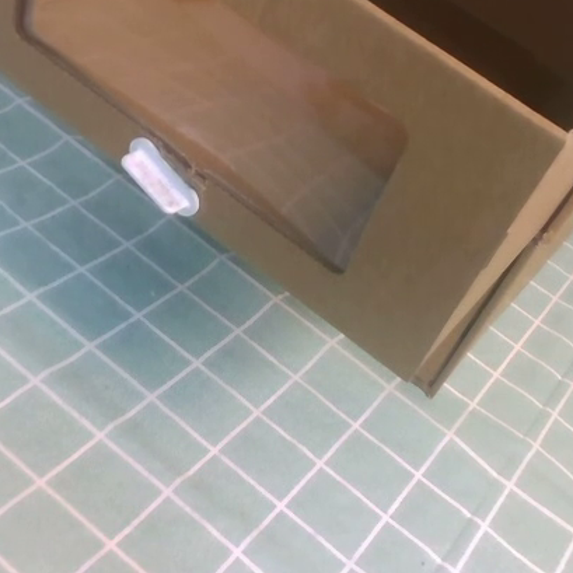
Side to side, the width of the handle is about 0.016 meters.
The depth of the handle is 0.349 meters.
